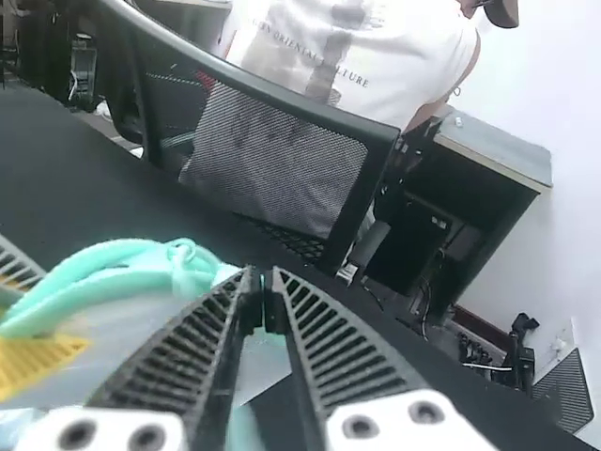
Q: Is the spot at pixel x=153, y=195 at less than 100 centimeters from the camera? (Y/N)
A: Y
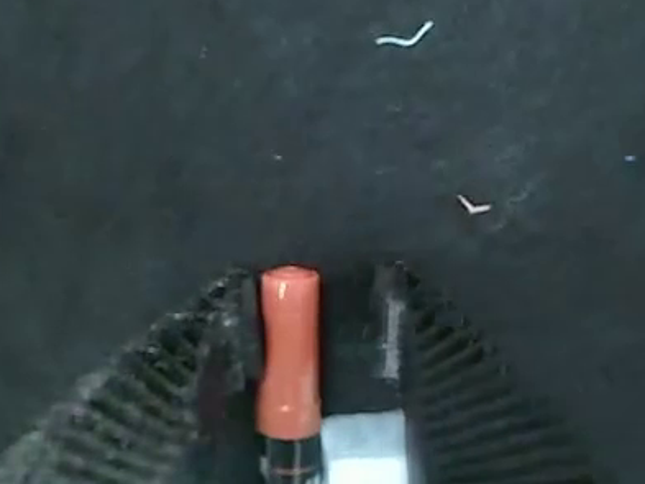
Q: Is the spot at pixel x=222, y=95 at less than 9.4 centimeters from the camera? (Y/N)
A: N
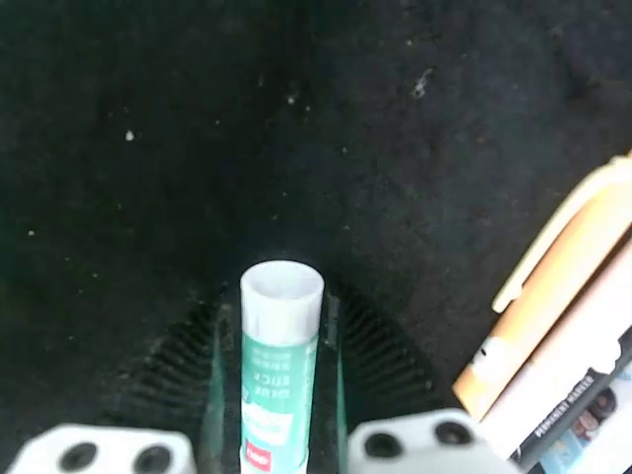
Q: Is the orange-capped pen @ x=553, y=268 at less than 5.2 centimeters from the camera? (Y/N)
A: N
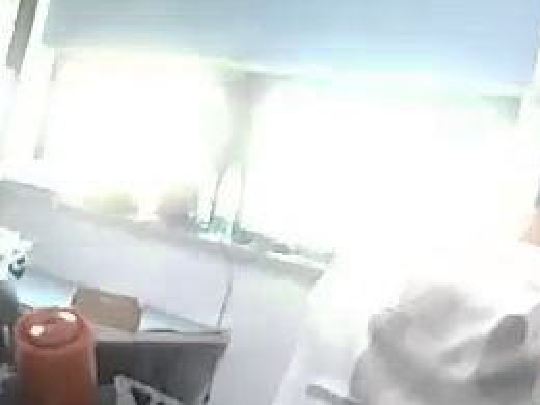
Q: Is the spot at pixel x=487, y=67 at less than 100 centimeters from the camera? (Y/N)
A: N
